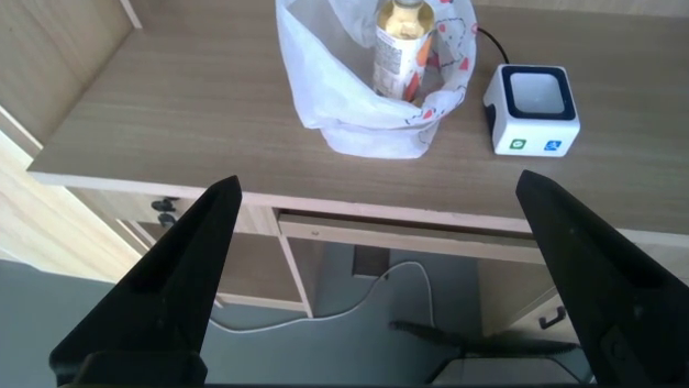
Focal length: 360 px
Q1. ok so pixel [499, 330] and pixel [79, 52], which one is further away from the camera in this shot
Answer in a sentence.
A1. Between pixel [499, 330] and pixel [79, 52], the more distant from the lens is pixel [499, 330].

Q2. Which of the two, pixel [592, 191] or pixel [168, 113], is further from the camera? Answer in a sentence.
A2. Given pixel [592, 191] and pixel [168, 113], the farther one from the lens is pixel [168, 113].

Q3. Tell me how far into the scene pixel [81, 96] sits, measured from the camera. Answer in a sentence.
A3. From where the picture was taken, pixel [81, 96] is about 22.9 in away.

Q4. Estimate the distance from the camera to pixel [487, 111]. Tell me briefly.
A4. Measured from the camera, pixel [487, 111] is 20.6 in away.

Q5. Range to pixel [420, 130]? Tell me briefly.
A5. The depth at pixel [420, 130] is 17.6 in.

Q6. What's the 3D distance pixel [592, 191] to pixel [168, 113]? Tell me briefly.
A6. Straight-line distance, pixel [592, 191] to pixel [168, 113]: 23.2 in.

